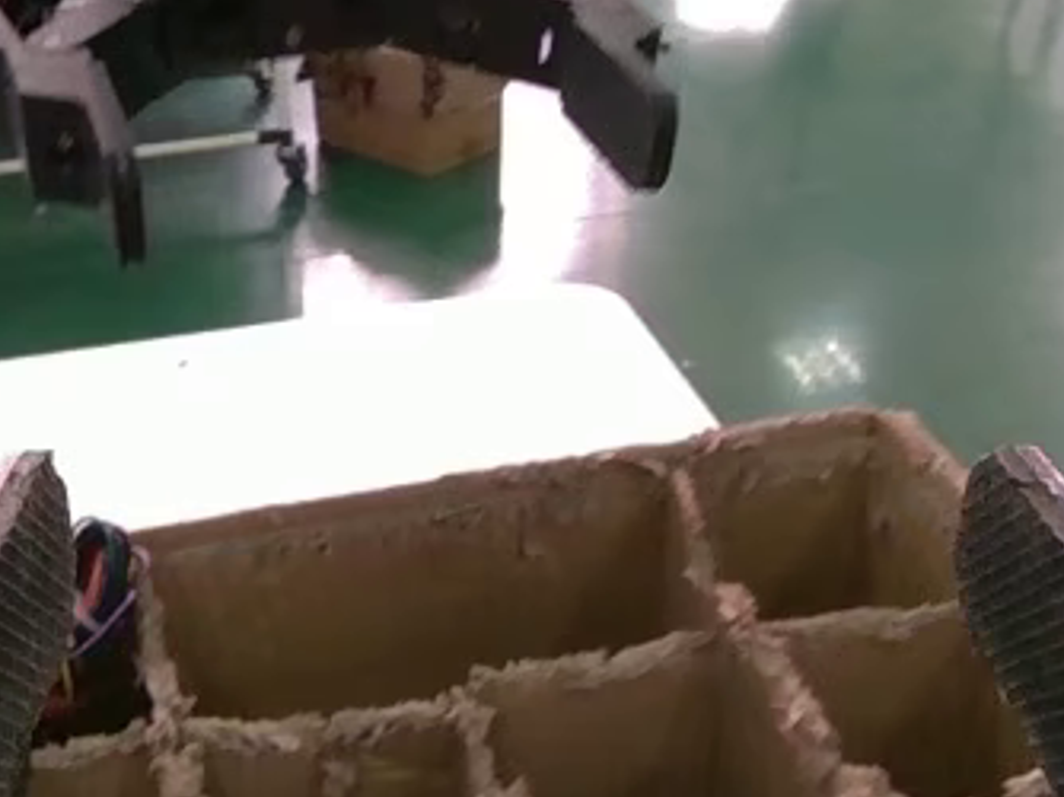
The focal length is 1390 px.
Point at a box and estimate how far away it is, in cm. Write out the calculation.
Position in the image: (402, 106)
Endpoints: (313, 85), (497, 136)
Span in the image = √((497 - 313)² + (136 - 85)²) = 191 px
Physical span ≈ 47.7 cm
Distance = focal length × physical span / span in the image = 1390 × 47.7 / 191 = 347.1 cm
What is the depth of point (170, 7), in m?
0.325
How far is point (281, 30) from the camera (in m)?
0.346
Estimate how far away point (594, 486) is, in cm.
50.2
